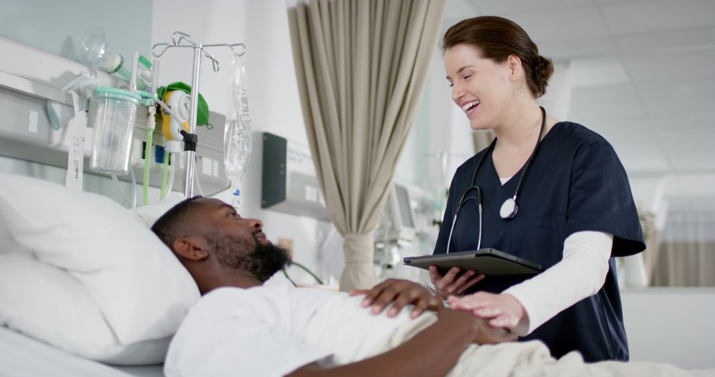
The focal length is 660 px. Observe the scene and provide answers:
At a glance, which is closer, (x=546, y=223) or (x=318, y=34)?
(x=546, y=223)

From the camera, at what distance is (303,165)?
10.4ft

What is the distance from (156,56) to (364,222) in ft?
4.12

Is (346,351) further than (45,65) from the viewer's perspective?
No

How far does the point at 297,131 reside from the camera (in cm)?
336

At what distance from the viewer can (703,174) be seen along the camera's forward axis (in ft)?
28.3

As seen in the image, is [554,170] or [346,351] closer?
[346,351]

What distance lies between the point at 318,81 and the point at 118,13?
105cm

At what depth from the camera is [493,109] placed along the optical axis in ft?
5.43

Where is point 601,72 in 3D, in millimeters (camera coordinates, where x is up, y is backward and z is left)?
(894, -5069, -1880)

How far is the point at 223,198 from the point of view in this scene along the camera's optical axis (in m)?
2.80

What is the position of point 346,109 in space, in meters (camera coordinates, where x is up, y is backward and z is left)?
(0.36, -3.02, 0.05)

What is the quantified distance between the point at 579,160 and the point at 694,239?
11.0m

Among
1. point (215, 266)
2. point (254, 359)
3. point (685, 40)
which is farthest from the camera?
point (685, 40)

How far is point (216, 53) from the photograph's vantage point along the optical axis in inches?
110

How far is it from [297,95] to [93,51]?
1.44 m

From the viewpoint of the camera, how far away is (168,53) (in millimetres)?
2464

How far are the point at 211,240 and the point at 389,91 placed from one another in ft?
5.57

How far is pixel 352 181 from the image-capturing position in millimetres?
2959

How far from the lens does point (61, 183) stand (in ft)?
6.61

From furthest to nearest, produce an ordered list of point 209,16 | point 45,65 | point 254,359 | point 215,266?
point 209,16
point 45,65
point 215,266
point 254,359

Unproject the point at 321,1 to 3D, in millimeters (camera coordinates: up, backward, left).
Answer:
(882, -3092, 170)

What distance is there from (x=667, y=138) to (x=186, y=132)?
6188 mm
